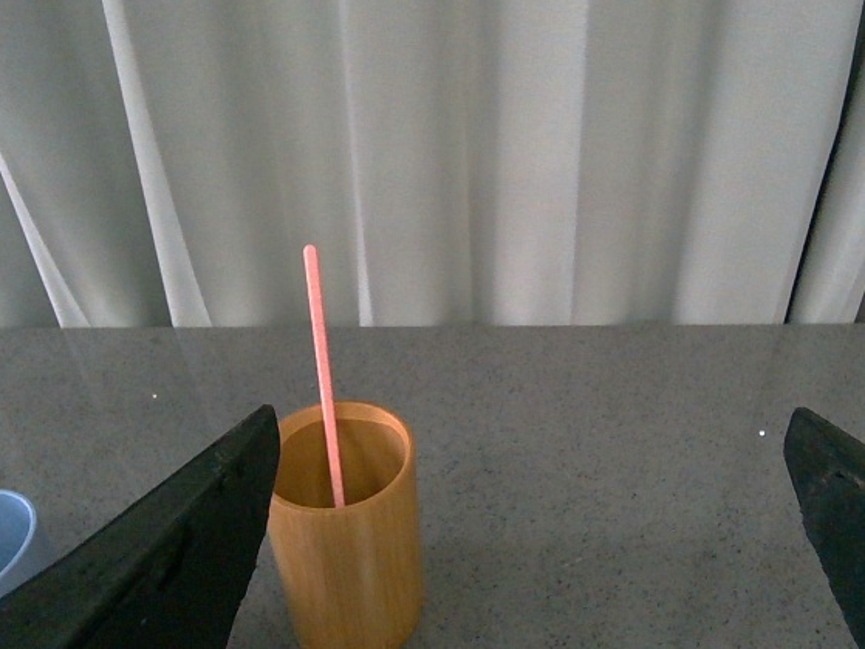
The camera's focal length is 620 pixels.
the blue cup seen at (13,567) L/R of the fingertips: left
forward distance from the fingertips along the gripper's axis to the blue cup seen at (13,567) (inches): 4
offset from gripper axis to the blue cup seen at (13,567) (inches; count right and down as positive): -9, 7
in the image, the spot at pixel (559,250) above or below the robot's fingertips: above
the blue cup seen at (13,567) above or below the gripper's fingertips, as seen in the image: below
